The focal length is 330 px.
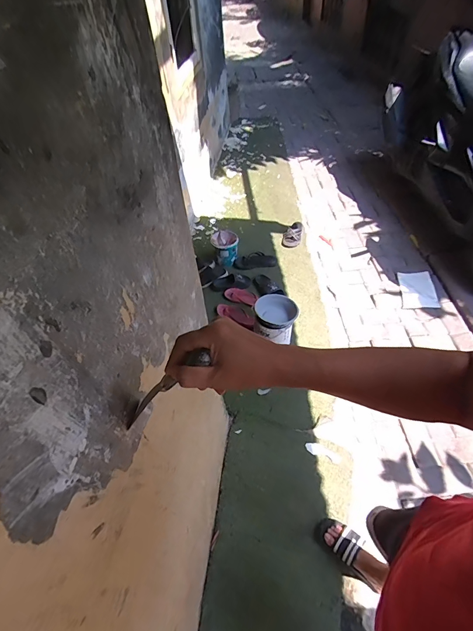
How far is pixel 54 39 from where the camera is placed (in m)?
0.289

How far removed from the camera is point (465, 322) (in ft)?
6.080

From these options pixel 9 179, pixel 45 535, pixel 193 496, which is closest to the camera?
pixel 9 179

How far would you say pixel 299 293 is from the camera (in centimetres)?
202.2

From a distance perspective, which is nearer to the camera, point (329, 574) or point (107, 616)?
point (107, 616)

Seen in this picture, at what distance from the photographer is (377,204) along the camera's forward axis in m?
2.624

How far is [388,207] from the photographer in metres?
2.549

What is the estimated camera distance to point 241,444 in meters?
1.415

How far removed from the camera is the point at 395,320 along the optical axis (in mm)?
1925

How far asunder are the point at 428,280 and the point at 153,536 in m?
2.078

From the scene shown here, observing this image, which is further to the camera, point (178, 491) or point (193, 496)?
point (193, 496)

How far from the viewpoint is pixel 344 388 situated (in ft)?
1.302

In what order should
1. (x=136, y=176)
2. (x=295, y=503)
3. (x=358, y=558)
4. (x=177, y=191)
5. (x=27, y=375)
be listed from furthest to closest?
(x=295, y=503) > (x=358, y=558) > (x=177, y=191) > (x=136, y=176) > (x=27, y=375)

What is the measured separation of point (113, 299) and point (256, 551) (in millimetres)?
1200

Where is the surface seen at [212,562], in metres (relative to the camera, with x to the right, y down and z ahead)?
(-0.083, 0.869, 1.166)

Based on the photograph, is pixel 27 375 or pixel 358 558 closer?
pixel 27 375

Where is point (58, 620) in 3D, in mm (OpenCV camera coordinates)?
(-188, 321, 350)

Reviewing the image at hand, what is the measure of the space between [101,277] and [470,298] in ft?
6.951

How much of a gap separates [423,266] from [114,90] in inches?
87.25

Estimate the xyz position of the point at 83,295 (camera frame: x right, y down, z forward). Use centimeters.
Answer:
(-16.1, -2.1, 34.9)

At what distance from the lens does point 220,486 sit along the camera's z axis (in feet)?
4.308

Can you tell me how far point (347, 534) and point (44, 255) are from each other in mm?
1378

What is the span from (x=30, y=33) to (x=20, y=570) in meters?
0.438
